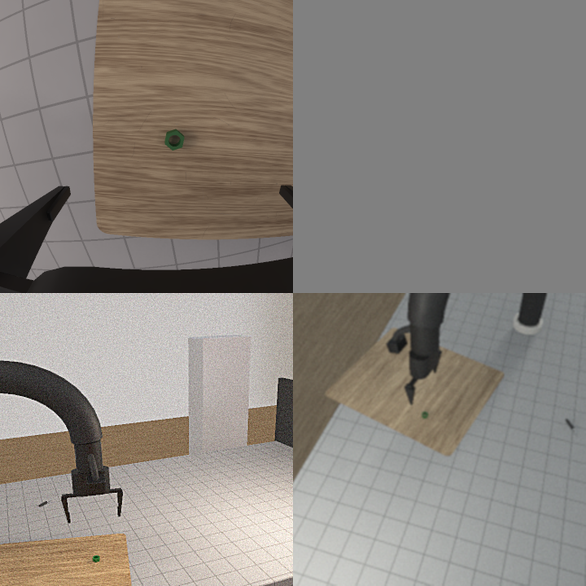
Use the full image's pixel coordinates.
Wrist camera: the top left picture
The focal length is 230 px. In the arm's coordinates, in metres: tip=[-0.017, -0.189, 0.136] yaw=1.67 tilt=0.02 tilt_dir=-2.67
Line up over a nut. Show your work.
Nut: pixel (178, 143)
Where the gripper would land: (170, 137)
Gap right in the picture ≈ 0.008 m
Gap up in the picture ≈ -0.005 m
Picture right, in the arm's axes = (cos(yaw), sin(yaw)) = (cos(1.67), sin(1.67)) = (-0.099, 0.995)
Picture up, in the arm's axes = (-sin(yaw), cos(yaw)) = (-0.995, -0.099)
Move = gap right · picture right + gap up · picture up = 0.008 · (-0.099, 0.995) + (-0.005) · (-0.995, -0.099) = (0.004, 0.008) m
Target = tip + move = (-0.017, -0.189) + (0.004, 0.008) = (-0.013, -0.181) m
Distance to move = √(0.004² + 0.008²) = 0.009 m
Lined up to begin with (within 0.02 m)? 0.009 < 0.02, so yes
